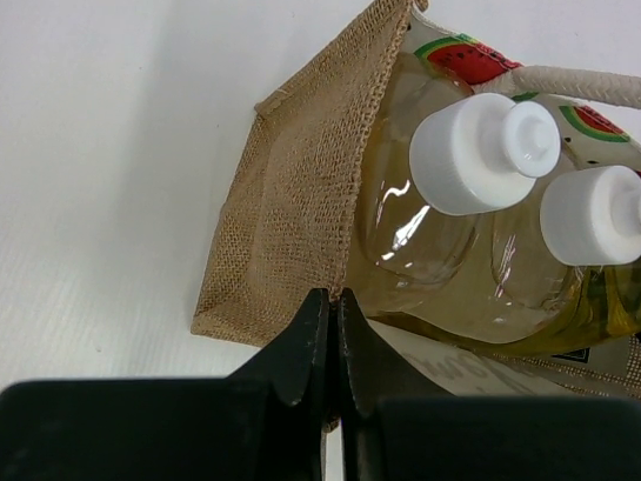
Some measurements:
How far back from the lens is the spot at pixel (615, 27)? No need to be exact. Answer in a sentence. Along the camera's viewing axis, the spot at pixel (615, 27) is 42 centimetres out.
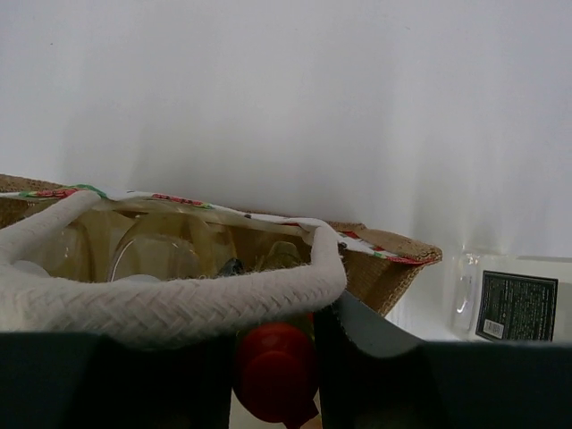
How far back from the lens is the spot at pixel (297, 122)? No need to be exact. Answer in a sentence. Along the camera's viewing axis, the spot at pixel (297, 122) is 32 centimetres out.
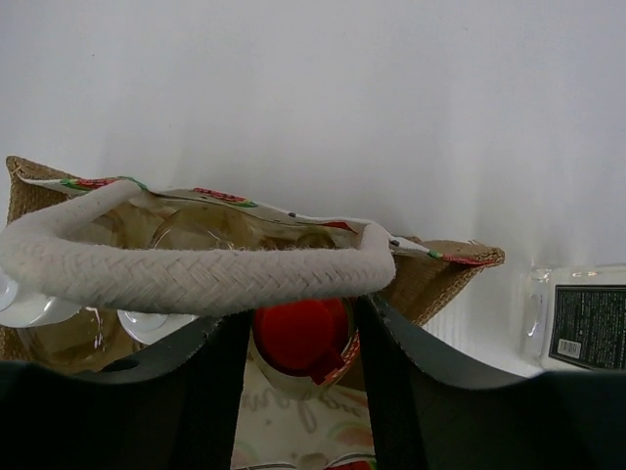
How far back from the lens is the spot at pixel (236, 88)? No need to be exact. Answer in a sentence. Along the camera's viewing axis, the spot at pixel (236, 88) is 33 centimetres out.
